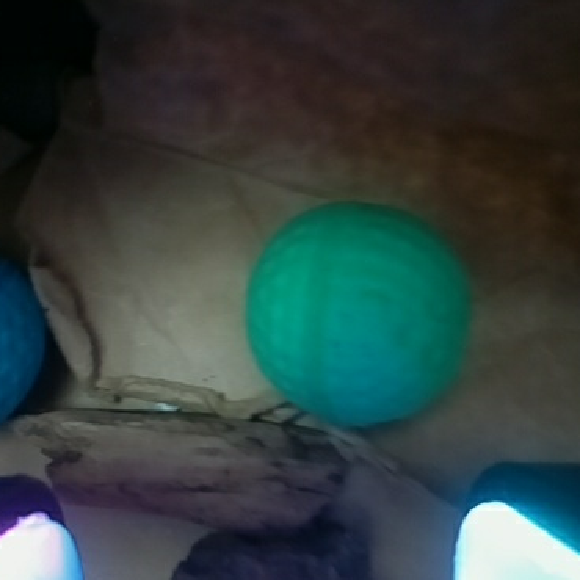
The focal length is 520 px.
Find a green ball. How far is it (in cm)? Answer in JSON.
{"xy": [359, 314], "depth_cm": 7.8}
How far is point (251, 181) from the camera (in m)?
0.114
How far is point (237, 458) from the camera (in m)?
0.095
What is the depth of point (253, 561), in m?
0.083
